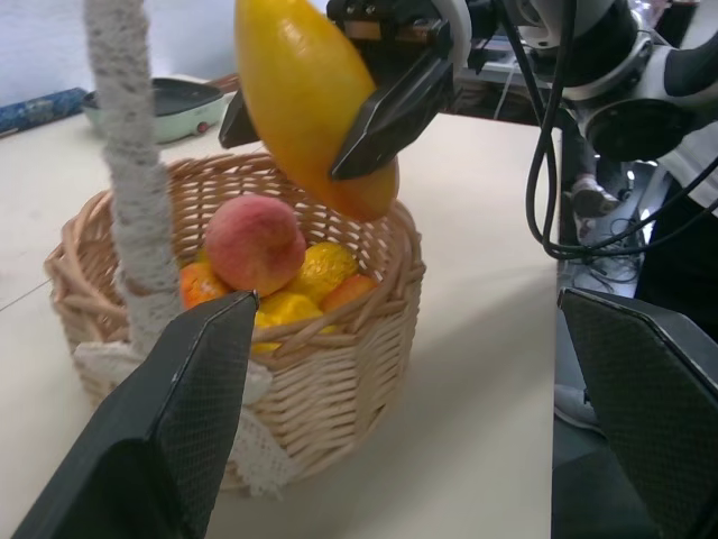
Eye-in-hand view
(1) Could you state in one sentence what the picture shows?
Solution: The picture shows a robotic gripper holding a yellow-orange fruit above a wicker basket of assorted fruit on a pale table.
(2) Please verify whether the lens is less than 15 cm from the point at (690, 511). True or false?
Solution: true
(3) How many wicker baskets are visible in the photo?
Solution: One basket.
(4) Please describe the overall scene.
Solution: A woven wicker basket containing several pieces of fruit stands on a pale tabletop, and its handle is wrapped in white material. Above it, a black robotic gripper holds a large yellow-orange fruit, while the dark jaws of another gripper appear at the lower edges of the view. A pale green pan-like object rests on the table in the background, and cables hang from the robotic arm on the right.
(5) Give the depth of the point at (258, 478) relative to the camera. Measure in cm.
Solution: ~20.5 cm
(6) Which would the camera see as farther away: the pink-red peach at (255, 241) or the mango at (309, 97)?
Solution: the pink-red peach
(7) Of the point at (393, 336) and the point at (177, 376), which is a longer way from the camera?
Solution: the point at (393, 336)
